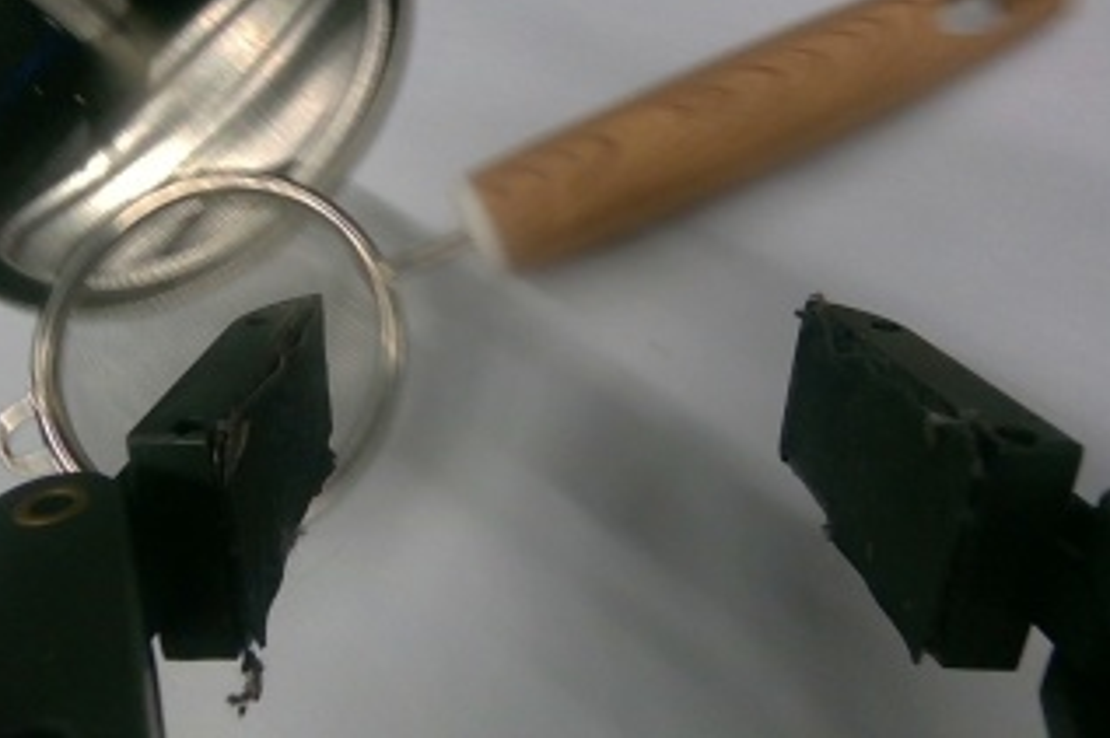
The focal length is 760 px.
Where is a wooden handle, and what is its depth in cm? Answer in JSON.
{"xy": [765, 96], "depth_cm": 13.6}
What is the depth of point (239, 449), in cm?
7.2
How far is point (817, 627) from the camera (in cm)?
12.8
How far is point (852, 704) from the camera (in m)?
0.12
